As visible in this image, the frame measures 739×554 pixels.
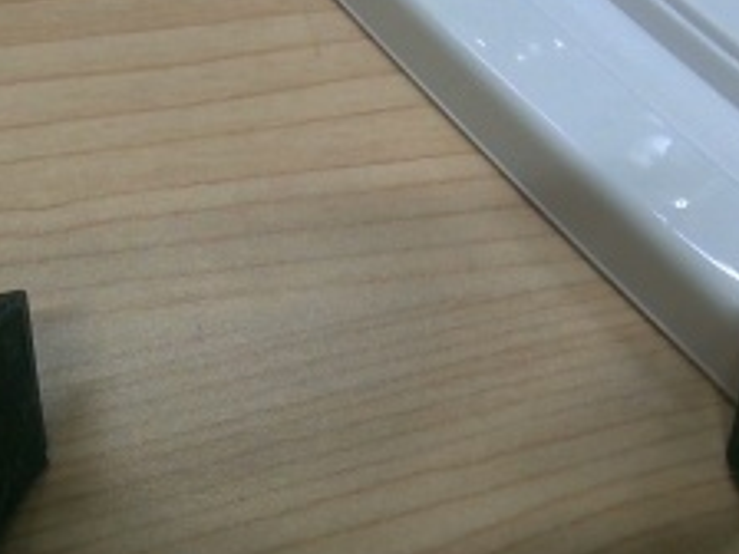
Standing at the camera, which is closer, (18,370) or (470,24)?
(18,370)

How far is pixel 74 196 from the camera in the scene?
0.111 meters

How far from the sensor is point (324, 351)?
0.338 feet

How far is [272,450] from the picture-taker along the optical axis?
3.78 inches

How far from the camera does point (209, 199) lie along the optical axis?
113 millimetres

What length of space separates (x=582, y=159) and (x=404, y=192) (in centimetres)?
2.8

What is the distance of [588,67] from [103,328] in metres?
0.082

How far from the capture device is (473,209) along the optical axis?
0.115 meters

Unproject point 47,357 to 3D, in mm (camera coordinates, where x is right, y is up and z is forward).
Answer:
(-46, -12, 99)

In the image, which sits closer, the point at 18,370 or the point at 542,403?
the point at 18,370

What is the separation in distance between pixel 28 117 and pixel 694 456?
0.116 m

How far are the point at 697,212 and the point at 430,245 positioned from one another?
0.121 ft

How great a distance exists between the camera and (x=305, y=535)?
0.091 meters

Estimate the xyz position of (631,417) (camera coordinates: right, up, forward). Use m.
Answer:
(0.036, -0.020, 0.102)

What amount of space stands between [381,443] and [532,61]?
60mm

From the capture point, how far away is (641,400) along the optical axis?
0.103m

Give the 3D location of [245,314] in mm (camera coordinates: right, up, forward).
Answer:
(-18, -6, 104)

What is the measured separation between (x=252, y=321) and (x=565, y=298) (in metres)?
0.047

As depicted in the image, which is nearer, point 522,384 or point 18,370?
point 18,370

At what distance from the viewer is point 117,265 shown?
0.107 m

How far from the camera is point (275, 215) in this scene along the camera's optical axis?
0.112 metres
